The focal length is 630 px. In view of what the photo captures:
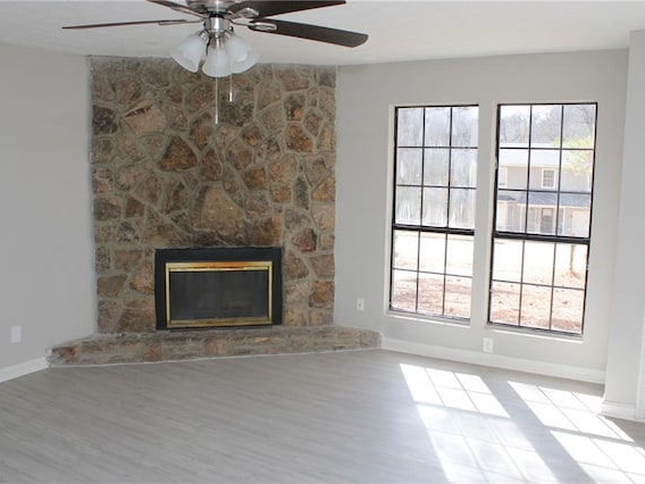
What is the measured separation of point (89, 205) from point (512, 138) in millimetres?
3471

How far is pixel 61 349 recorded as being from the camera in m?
5.01

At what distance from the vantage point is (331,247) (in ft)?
18.2

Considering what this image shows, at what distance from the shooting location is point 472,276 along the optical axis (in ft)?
16.6

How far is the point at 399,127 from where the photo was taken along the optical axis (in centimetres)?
532

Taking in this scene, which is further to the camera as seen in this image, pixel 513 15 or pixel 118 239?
pixel 118 239

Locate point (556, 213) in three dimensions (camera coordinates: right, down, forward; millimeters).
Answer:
(1782, -220, 4743)

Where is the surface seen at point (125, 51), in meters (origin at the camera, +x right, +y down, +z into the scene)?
(-1.53, -1.47, 4.90)

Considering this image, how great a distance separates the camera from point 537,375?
4812 mm

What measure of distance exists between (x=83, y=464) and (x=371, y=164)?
318cm

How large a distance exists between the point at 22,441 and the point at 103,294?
1.78 meters

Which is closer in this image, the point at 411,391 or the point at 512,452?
the point at 512,452

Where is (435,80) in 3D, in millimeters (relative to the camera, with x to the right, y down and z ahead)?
(906, -1297, 5022)

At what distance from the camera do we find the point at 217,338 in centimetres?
525

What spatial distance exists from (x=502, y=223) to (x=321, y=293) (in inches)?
65.8

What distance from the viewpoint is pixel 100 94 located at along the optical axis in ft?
16.9

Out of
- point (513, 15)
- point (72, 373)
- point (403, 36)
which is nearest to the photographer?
point (513, 15)

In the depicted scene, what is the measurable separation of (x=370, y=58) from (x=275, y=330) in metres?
2.40

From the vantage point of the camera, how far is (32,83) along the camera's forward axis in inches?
186

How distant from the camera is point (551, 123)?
4.71 meters

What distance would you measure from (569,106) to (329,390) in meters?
2.74

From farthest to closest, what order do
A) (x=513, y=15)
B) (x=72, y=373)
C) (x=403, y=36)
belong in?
(x=72, y=373) → (x=403, y=36) → (x=513, y=15)

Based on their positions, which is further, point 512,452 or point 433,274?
point 433,274
